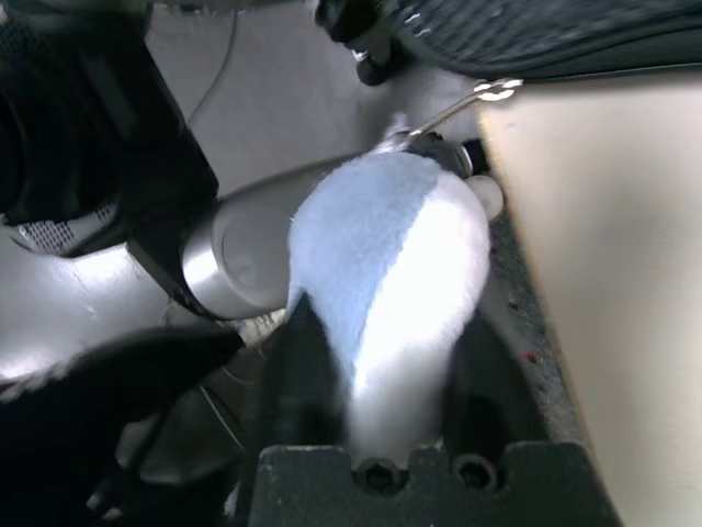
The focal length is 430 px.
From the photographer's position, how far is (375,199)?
0.332ft

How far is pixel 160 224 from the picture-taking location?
0.290 metres

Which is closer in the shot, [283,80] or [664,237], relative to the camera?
[664,237]

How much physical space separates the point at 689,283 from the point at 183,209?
0.277 metres

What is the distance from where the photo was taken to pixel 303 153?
95.2 centimetres

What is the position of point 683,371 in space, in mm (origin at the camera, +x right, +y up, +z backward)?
(100, -32, -126)

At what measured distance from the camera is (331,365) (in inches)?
3.68

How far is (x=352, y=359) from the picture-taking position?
0.093 metres

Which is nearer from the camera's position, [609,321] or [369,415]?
[369,415]

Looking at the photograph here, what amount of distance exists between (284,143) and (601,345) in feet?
2.962

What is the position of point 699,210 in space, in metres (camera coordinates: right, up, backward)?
(0.096, 0.014, -0.115)

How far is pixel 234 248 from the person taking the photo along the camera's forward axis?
11.24 inches

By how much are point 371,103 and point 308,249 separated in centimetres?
84.8

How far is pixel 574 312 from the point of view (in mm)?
131

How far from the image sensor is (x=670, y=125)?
0.112m

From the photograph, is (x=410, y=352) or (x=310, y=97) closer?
(x=410, y=352)

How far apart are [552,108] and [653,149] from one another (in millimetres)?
29

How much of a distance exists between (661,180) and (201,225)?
9.99 inches

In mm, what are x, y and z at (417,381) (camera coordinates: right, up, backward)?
(16, -25, -93)

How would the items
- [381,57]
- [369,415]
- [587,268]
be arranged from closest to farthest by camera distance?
1. [369,415]
2. [587,268]
3. [381,57]

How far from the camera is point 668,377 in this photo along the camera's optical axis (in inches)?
5.02

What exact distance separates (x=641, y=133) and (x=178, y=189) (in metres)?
0.261

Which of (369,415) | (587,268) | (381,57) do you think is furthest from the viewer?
(381,57)
